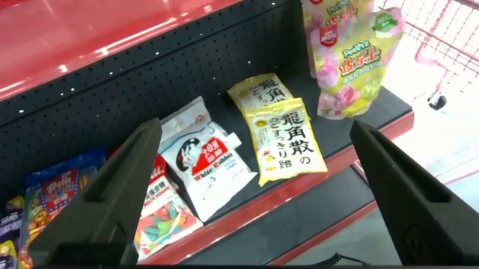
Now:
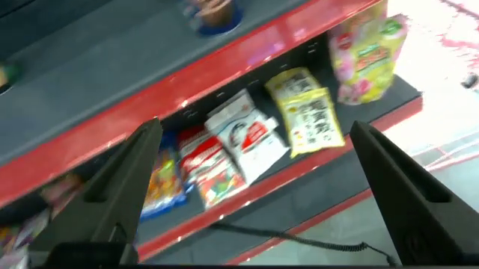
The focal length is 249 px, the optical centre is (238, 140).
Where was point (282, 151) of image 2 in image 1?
[247, 177]
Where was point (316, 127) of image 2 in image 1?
[292, 146]
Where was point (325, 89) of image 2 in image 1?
[300, 99]
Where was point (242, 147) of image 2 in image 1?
[194, 171]
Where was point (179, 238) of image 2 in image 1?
out of view
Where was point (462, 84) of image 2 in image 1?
[430, 105]
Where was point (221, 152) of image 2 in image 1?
[164, 179]
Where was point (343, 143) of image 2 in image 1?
[324, 168]
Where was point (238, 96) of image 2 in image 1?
[192, 104]
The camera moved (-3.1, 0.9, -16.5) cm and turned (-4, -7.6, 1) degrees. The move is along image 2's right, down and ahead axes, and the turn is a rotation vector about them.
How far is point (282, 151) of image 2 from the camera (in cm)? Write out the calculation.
In image 1: (247, 177)
Lens distortion: small
Corrected for the turn = (247, 177) rotated by (4, 7.6, -1) degrees = (281, 159)
Disparity in y = 159 - 151 = 8 px, too small to triangulate
Depth by eye ≈ 65.2 cm
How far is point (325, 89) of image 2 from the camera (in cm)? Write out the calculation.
In image 1: (300, 99)
Lens distortion: small
Corrected for the turn = (300, 99) rotated by (4, 7.6, -1) degrees = (337, 77)
Disparity in x = 337 - 325 = 12 px
Pixels from centre = 337 - 238 = 99 px
Depth = (focal length * move right - pixels from centre * move ahead) / disparity = (249 * (-3.1) - 99 * (-16.5)) / 12 = (-771.9 - (-1633.5)) / 12 = 861.6 / 12 = 71.8 cm
